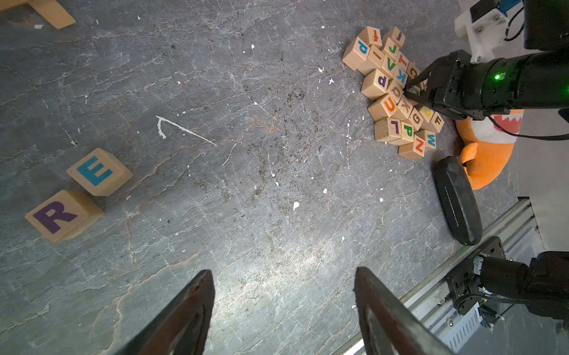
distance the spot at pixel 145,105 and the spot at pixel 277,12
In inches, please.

9.0 inches

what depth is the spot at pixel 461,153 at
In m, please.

0.418 meters

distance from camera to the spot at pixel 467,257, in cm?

40.2 centimeters

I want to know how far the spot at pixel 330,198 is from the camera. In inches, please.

11.7 inches

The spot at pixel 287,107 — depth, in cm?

28.9 centimeters

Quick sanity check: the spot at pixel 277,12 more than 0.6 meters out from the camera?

no

